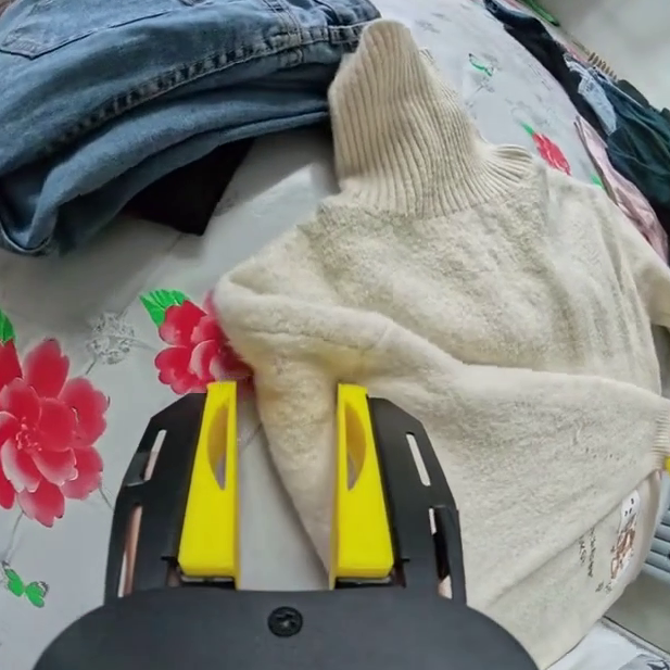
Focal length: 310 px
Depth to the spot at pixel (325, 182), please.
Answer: 22.4 cm
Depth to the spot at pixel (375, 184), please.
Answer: 20.5 cm
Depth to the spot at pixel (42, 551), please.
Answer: 11.8 cm
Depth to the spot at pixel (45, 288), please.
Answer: 15.6 cm
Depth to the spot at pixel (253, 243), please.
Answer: 20.1 cm
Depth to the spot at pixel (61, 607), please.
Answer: 10.8 cm
